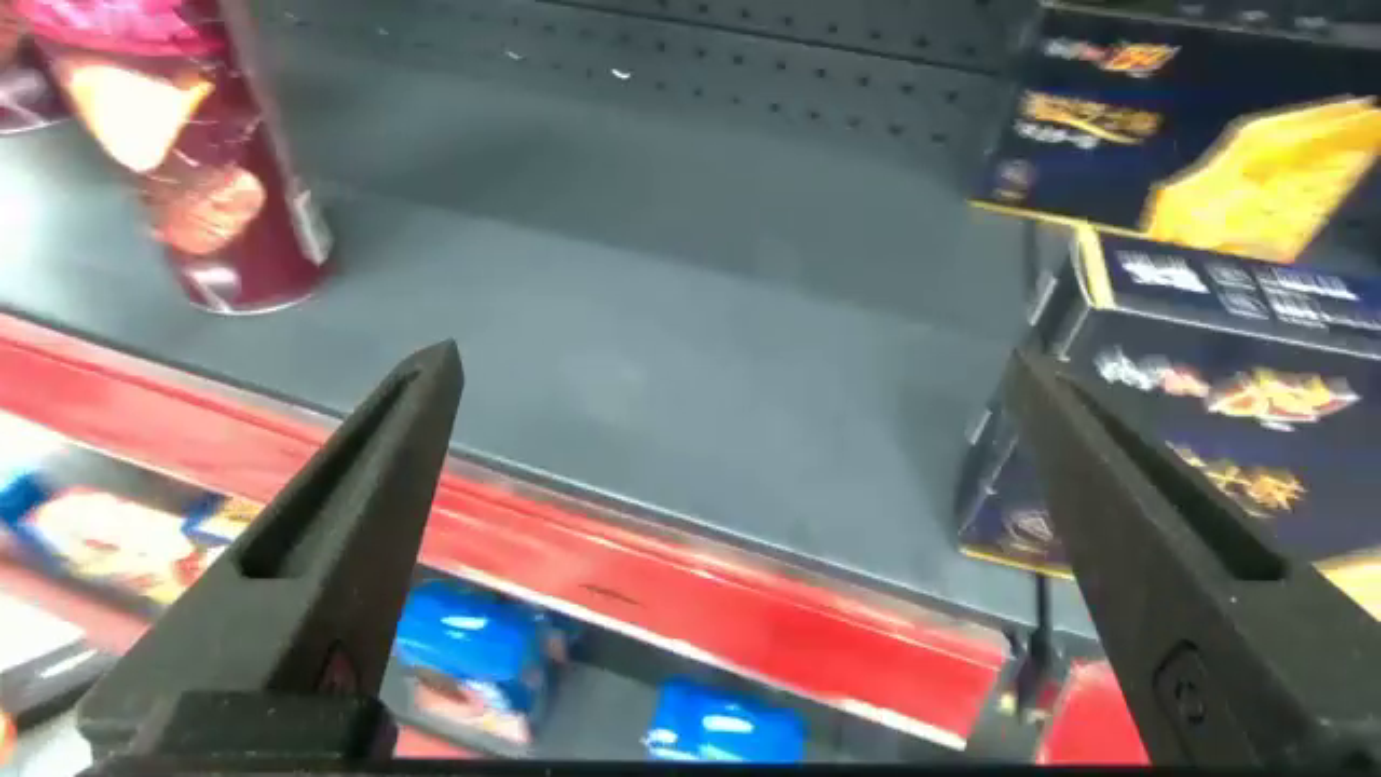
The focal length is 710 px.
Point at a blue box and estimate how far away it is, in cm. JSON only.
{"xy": [713, 726], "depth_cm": 43.9}
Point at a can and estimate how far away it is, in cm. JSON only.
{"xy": [152, 57], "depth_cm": 23.3}
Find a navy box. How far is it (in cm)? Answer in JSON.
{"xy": [1231, 344], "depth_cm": 15.7}
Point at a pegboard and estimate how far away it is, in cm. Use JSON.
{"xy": [885, 104], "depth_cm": 42.3}
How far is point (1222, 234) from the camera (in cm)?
37.1
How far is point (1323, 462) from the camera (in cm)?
17.0
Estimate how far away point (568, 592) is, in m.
0.256
